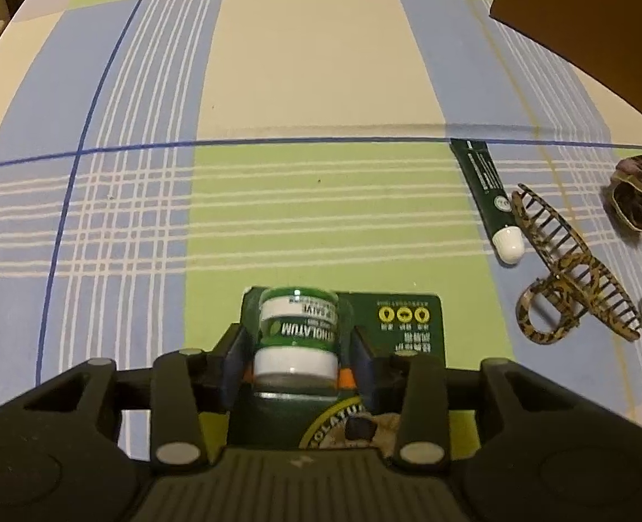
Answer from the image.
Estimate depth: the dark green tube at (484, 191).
Looks like 21.2cm.
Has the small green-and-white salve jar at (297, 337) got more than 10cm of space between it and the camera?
yes
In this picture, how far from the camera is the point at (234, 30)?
Roughly 26.4cm from the viewpoint.
